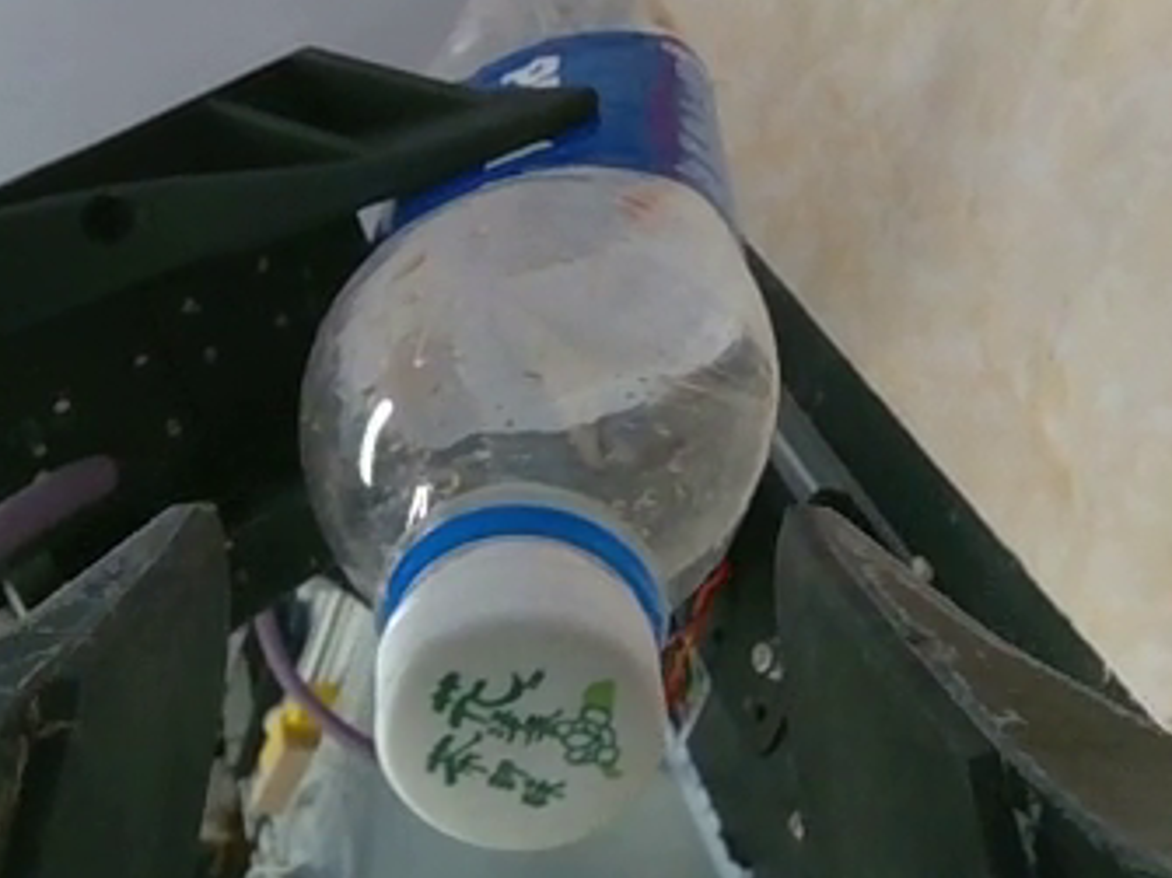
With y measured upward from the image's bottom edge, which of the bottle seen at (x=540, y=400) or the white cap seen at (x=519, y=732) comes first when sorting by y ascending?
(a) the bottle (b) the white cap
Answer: (b)
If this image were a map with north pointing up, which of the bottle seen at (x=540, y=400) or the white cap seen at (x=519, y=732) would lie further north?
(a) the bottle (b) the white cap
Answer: (a)
